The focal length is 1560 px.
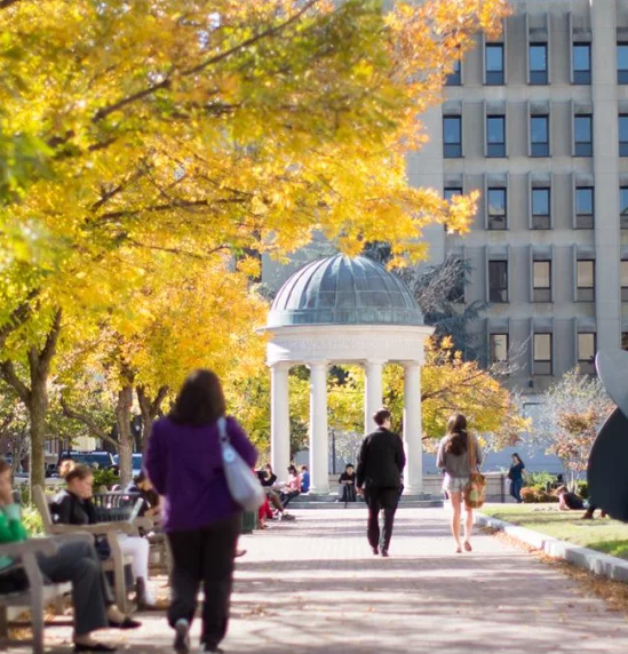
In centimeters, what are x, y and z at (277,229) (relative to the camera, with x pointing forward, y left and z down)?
(1620, 38, -101)

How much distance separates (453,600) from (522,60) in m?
61.3

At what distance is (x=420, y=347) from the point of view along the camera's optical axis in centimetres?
4549

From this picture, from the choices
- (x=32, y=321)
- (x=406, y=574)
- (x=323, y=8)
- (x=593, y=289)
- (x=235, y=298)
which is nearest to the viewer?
(x=323, y=8)

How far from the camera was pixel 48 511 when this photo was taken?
1165 cm

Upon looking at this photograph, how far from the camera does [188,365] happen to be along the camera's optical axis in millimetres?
31912

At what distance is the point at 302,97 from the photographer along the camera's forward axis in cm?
987

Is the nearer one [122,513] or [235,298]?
[122,513]

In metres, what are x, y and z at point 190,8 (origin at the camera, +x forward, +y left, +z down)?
(10.70, 0.85, -2.18)

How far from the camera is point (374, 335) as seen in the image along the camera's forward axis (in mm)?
44278

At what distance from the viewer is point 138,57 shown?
1060 cm

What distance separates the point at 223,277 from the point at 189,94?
2407cm

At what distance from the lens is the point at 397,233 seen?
16.7 m

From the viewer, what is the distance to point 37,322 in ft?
67.1

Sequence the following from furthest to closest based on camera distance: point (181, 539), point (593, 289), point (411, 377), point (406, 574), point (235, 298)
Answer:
1. point (593, 289)
2. point (411, 377)
3. point (235, 298)
4. point (406, 574)
5. point (181, 539)

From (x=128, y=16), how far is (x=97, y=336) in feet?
70.8

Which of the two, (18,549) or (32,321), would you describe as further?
(32,321)

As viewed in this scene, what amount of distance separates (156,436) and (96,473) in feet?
99.8

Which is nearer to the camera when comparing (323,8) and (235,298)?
(323,8)

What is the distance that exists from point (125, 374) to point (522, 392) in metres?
38.4

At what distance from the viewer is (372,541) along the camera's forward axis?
1975 cm

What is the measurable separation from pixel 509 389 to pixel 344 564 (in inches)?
2058

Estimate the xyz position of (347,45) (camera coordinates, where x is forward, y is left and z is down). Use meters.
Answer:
(10.01, -0.21, -1.81)
